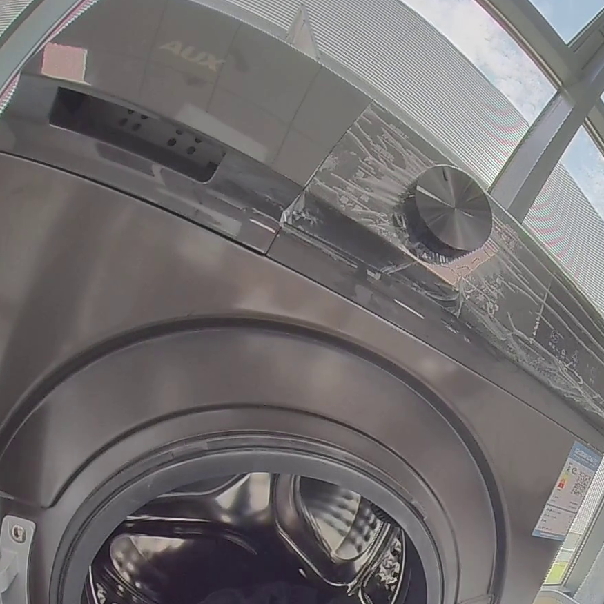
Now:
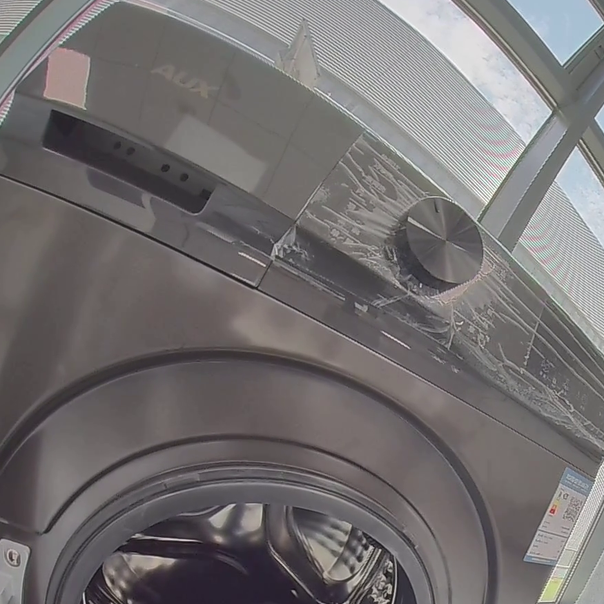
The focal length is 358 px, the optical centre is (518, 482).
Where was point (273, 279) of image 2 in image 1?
[283, 245]
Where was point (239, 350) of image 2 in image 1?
[249, 317]
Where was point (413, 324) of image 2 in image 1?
[423, 292]
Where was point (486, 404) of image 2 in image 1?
[496, 374]
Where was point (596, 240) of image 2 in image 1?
[603, 220]
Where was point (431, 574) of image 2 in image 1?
[440, 547]
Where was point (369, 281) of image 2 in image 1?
[378, 248]
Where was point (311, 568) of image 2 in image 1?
[319, 547]
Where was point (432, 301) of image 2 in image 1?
[441, 269]
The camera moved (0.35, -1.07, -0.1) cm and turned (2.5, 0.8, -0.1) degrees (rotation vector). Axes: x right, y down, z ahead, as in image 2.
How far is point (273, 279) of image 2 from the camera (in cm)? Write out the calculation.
Same point in image 1: (283, 245)
Lens distortion: too large to triangulate
Depth ~ 15.1 cm
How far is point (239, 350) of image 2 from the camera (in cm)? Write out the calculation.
Same point in image 1: (249, 317)
Lens distortion: too large to triangulate
Depth ~ 15.5 cm
